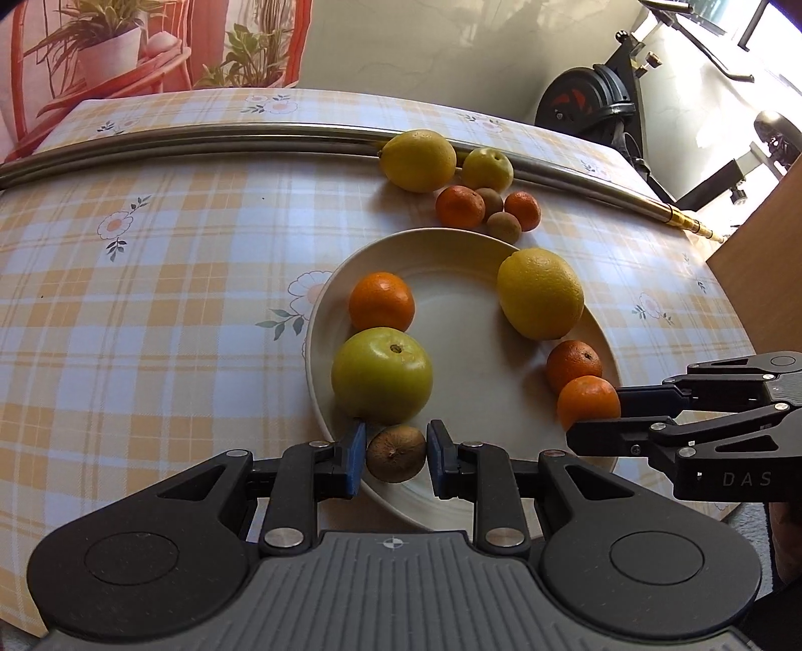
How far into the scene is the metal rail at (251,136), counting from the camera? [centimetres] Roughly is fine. 27 cm
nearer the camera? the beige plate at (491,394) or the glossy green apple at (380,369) The glossy green apple
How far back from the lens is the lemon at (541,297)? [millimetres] 210 mm
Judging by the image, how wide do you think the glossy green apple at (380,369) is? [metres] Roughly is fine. 0.04 m
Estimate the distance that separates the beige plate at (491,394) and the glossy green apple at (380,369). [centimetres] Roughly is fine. 9 cm
